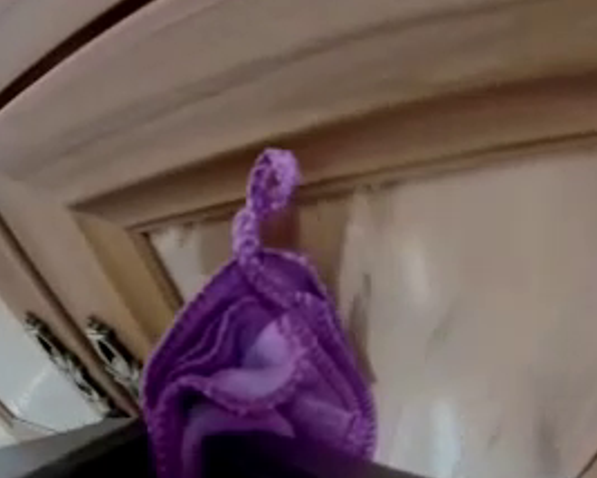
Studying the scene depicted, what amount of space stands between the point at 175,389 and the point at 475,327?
0.096 metres

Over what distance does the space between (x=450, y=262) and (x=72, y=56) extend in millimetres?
117

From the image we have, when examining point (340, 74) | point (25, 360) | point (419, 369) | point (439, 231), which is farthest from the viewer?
point (25, 360)

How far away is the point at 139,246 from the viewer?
10.0 centimetres

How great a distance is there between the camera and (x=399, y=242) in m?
0.097

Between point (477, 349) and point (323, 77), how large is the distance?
0.331ft

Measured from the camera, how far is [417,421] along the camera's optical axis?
14.0 cm

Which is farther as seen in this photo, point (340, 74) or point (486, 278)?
point (486, 278)

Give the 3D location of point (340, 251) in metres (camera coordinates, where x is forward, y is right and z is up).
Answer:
(0.099, 0.012, -0.003)

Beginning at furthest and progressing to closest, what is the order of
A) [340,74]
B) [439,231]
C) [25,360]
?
1. [25,360]
2. [439,231]
3. [340,74]

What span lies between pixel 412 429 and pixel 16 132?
194 mm

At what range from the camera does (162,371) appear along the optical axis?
0.292 feet

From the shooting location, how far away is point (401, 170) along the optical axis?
0.084 metres

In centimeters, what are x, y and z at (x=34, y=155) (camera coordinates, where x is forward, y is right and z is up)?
(8.3, -8.1, 2.9)

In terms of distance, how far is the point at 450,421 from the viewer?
0.455 feet

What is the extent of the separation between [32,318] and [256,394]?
11.6 centimetres

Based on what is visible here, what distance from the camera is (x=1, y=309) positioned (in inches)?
5.38

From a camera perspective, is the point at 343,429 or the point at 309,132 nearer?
the point at 309,132

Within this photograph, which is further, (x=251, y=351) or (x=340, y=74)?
(x=251, y=351)

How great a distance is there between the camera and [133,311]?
0.114 meters

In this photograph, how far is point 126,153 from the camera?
0.271 ft

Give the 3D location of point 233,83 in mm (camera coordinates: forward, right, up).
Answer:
(73, -13, 36)

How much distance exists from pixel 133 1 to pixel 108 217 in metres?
0.064
